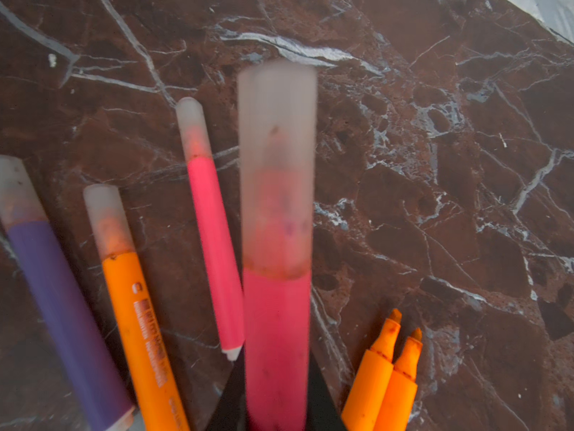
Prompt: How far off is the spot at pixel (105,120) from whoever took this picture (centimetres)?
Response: 13.7 centimetres

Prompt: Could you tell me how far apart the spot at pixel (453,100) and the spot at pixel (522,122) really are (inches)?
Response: 2.6 inches

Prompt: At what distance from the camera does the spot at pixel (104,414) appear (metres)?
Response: 0.098 metres

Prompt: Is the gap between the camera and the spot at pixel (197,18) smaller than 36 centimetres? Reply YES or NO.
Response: YES

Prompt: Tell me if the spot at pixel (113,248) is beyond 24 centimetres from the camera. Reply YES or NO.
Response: NO

